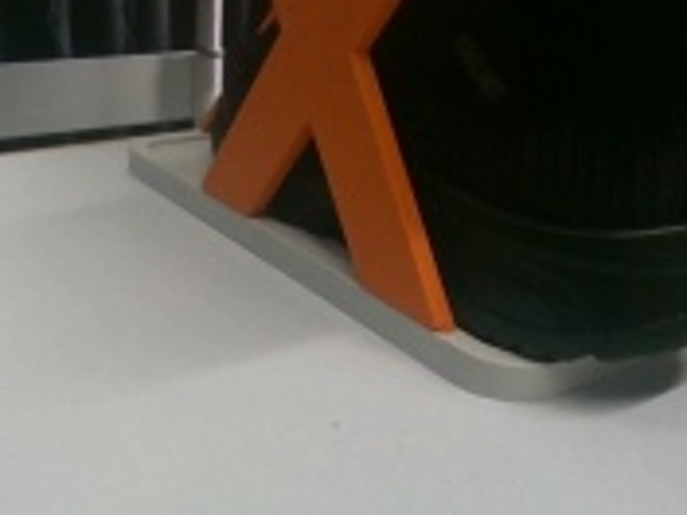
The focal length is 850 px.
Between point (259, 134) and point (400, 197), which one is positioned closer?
point (400, 197)

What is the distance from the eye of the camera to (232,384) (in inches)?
9.65

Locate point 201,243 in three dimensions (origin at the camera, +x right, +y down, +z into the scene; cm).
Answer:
(-5.8, -0.5, 33.9)

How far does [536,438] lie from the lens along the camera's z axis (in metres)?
0.23

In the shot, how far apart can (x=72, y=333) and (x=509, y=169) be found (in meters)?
0.14

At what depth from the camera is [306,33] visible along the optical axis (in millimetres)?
282

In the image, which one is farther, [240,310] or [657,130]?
[240,310]

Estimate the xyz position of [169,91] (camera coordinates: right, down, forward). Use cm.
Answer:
(-39.3, -37.2, 189.9)

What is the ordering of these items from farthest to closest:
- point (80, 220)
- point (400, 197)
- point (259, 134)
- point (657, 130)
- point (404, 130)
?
point (80, 220) > point (259, 134) > point (404, 130) > point (400, 197) > point (657, 130)

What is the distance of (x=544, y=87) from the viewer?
268 mm

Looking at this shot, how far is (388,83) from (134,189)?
0.490 feet

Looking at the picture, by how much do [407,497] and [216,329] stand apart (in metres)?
0.10

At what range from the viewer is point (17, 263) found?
1.013 feet

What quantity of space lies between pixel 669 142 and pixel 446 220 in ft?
0.22

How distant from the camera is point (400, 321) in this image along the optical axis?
0.27 metres

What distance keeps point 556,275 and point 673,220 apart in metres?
0.03

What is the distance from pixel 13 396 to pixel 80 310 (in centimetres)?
5.4

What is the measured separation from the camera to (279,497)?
0.20m

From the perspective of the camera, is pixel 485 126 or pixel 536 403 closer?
pixel 536 403

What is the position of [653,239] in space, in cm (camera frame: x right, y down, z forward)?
(8.3, -0.4, 23.5)

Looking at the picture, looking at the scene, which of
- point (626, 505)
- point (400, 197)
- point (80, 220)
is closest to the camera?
point (626, 505)

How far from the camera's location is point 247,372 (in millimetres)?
252

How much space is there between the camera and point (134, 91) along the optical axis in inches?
73.04
